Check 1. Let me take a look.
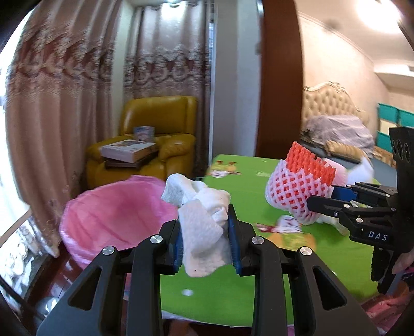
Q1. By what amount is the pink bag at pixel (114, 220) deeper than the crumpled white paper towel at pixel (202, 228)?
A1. 25.7 cm.

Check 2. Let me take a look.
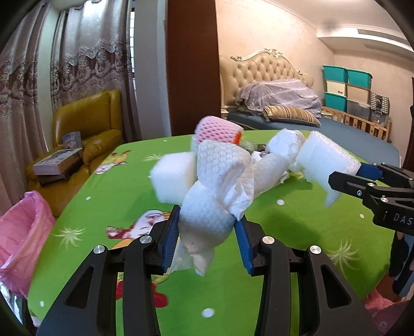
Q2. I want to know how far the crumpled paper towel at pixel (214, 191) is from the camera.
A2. 9.9 cm.

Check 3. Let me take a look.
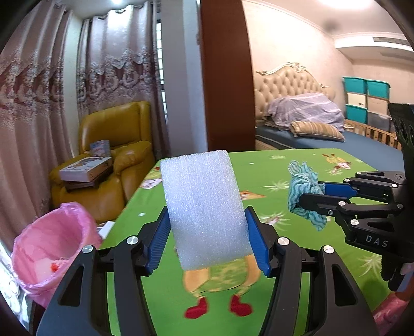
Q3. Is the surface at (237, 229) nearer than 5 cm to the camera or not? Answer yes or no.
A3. No.

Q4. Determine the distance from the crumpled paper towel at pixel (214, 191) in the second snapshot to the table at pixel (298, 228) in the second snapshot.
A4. 15.4 cm.

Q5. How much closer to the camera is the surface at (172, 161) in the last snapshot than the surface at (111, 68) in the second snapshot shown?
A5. 111.9 cm.

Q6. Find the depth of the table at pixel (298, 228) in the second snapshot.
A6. 18.0 cm.

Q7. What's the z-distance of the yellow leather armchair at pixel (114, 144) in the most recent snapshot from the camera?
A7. 134.2 cm.

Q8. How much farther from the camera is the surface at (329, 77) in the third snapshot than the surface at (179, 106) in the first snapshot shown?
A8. 50.6 cm.

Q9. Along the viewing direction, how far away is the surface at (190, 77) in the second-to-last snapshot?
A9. 69.4 cm.

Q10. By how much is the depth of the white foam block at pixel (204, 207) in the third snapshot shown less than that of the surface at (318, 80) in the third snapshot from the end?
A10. 157.1 cm.

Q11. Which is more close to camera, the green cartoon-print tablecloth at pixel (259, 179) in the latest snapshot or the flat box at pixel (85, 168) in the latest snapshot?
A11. The green cartoon-print tablecloth.

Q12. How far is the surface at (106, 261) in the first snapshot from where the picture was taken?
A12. 5.6 cm.

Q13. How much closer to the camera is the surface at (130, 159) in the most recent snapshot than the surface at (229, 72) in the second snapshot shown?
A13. 80.6 cm.

